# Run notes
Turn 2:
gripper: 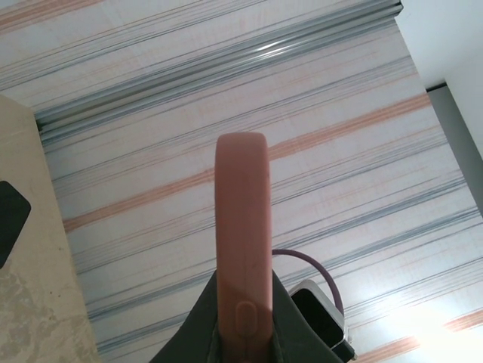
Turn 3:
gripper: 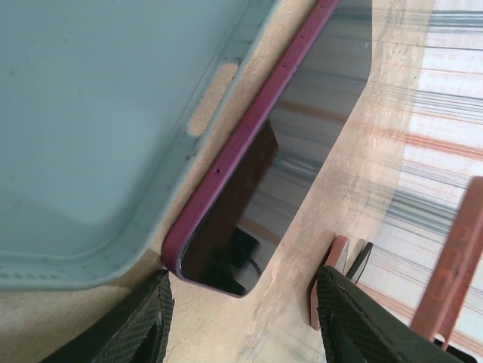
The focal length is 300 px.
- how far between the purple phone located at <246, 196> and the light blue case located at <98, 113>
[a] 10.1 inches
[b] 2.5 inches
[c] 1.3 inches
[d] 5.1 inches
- b
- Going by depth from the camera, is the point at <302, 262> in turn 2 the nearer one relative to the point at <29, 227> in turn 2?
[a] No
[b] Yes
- a
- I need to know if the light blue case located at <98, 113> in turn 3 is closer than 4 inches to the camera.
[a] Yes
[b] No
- a
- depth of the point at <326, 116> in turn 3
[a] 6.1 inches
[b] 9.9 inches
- a
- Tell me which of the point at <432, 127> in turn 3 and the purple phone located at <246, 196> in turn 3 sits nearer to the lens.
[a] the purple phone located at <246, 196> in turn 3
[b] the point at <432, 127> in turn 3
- a
